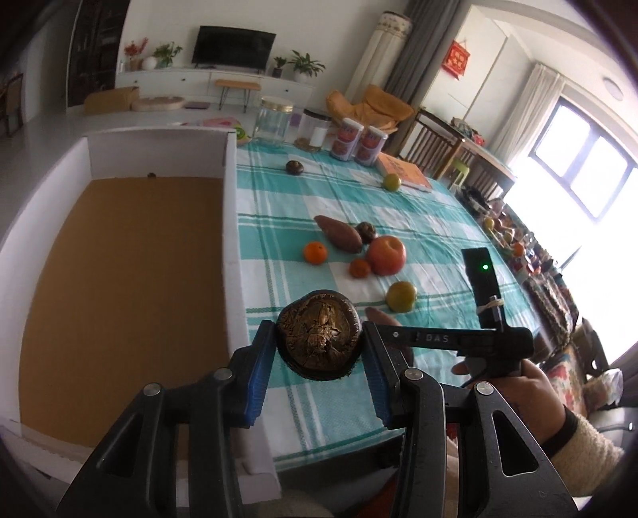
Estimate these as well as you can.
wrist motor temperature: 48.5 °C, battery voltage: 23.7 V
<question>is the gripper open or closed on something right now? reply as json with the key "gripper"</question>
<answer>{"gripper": "closed"}</answer>
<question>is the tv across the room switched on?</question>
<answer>no, the screen is dark</answer>
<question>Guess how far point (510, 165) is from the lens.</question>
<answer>About 232.5 cm.</answer>
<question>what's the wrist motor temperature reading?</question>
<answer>48.5 °C</answer>
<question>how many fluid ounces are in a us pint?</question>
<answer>there are 16 us fluid ounces in a us pint.</answer>
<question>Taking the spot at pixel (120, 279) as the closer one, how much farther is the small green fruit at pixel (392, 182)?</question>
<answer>38.7 cm farther.</answer>
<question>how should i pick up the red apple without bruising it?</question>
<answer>grip it gently around the middle</answer>
